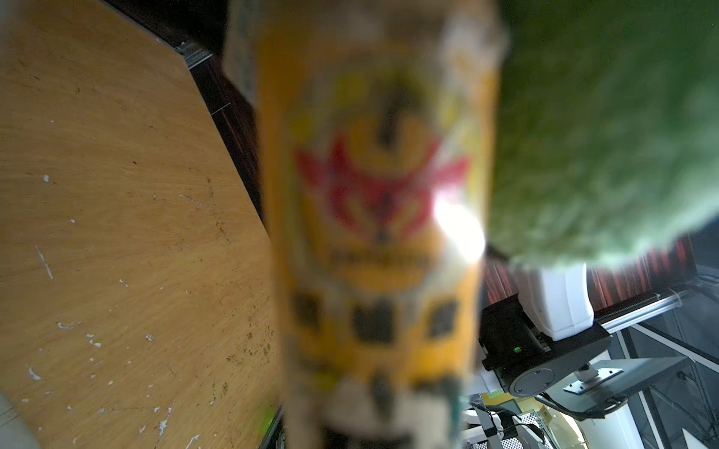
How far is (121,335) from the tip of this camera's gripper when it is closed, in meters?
0.31

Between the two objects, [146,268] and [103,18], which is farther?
[103,18]

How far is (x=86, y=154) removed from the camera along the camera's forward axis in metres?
0.30

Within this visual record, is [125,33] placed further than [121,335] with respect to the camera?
Yes

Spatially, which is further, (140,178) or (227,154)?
(227,154)

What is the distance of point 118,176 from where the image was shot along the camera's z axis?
0.32 metres

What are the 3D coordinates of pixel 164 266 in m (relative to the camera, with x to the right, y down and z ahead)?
(-0.272, 0.049, 0.334)

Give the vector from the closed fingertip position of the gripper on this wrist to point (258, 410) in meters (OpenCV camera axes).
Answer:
(-0.168, 0.212, 0.289)

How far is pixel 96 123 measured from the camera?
0.33 m

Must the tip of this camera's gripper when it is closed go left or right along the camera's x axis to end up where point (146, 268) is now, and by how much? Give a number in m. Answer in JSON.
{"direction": "left", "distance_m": 0.276}

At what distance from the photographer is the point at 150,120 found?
412 millimetres

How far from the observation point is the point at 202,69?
1.973 feet

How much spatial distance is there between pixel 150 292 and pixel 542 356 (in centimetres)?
46.7

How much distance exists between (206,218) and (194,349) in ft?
0.68

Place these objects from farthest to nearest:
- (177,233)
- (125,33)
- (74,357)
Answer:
(125,33), (177,233), (74,357)

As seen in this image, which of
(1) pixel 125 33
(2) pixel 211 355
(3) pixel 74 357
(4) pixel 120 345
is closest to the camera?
(3) pixel 74 357

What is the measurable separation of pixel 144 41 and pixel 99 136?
277mm

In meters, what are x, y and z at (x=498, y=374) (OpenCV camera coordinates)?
(0.159, 0.168, 0.307)

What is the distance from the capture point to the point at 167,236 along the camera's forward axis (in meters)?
0.36

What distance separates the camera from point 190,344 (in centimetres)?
32.7

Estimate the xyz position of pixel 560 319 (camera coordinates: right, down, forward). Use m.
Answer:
(0.198, 0.089, 0.260)

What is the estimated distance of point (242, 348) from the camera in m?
0.40

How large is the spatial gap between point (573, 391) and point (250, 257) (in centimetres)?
78.8

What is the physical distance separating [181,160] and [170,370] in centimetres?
31.9

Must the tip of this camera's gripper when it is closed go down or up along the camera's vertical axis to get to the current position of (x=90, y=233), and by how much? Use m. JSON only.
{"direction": "up", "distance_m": 0.044}

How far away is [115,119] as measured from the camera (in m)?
0.35

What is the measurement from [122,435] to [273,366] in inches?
9.26
